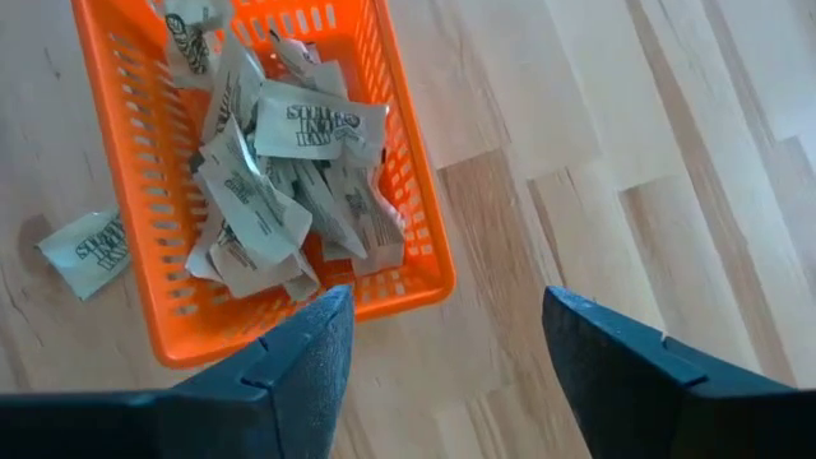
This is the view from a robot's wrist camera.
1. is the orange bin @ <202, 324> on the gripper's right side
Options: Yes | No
No
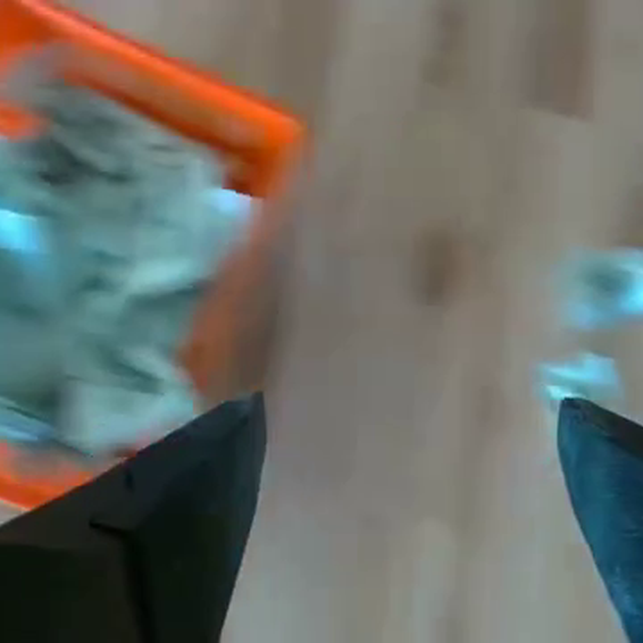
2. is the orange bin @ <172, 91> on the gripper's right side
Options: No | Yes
No
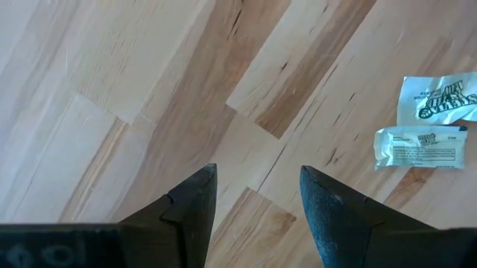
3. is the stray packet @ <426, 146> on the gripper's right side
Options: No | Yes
Yes
